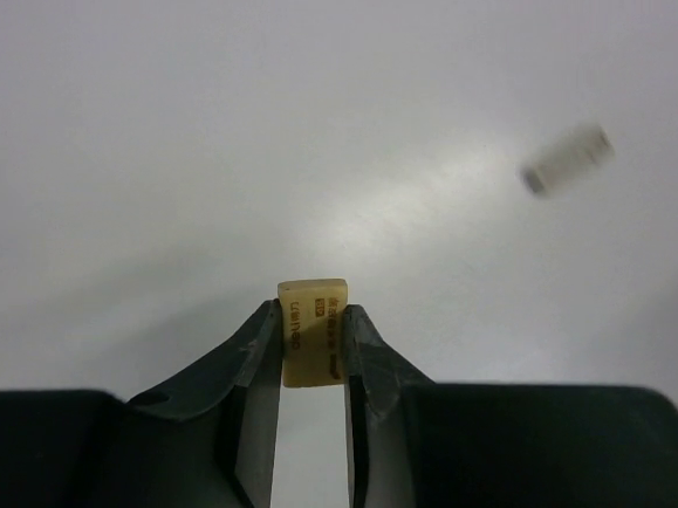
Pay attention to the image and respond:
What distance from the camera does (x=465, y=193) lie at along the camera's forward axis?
0.282 metres

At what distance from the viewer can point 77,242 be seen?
0.838ft

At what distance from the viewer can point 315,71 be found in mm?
269

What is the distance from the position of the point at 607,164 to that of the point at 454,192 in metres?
0.102

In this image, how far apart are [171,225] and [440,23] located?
200 mm

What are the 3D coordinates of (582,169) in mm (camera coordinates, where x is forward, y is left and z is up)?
(290, -153, 53)

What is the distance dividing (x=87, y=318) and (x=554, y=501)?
0.278m

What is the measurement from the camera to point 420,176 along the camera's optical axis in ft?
0.912

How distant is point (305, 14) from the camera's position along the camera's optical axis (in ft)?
0.879

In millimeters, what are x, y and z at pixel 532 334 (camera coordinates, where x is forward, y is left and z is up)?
(289, -122, -51)

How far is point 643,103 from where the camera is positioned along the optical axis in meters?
0.294

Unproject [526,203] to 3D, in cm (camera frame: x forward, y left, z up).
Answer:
(28.7, -11.6, 3.2)

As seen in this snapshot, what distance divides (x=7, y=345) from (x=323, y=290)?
0.717ft

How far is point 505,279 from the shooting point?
0.939ft

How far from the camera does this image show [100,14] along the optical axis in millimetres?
254

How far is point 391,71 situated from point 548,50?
101 millimetres

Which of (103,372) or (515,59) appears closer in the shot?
(103,372)

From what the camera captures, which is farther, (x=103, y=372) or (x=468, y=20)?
(x=468, y=20)

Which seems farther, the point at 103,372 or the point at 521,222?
the point at 521,222

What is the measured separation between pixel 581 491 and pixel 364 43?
0.918ft

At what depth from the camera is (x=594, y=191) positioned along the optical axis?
29.2 cm
